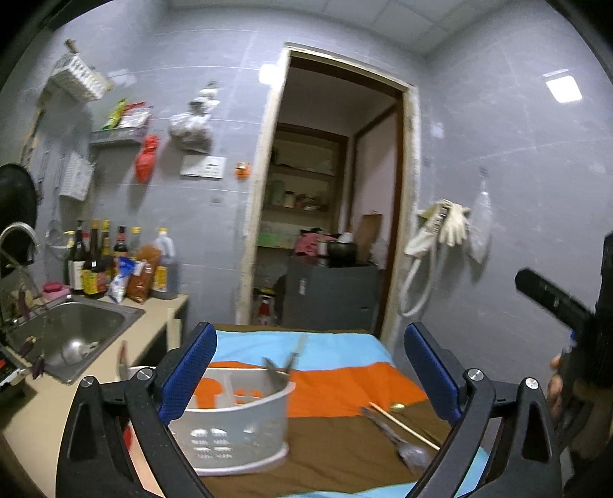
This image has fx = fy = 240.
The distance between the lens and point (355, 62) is 886 mm.
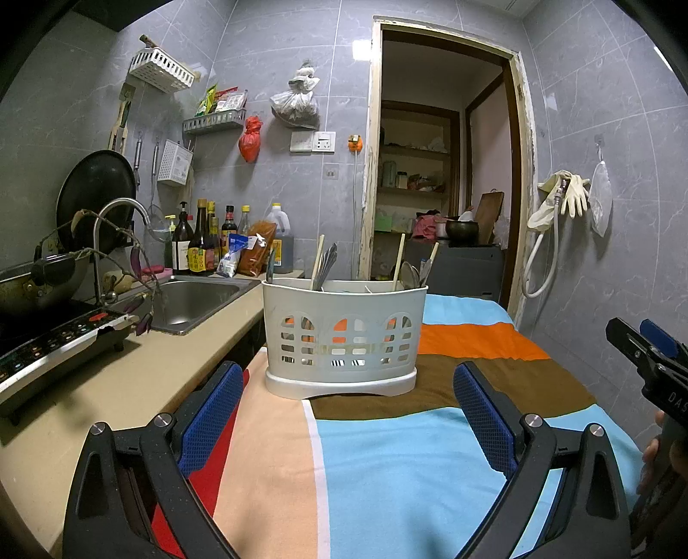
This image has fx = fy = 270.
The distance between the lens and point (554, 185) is 751 mm.
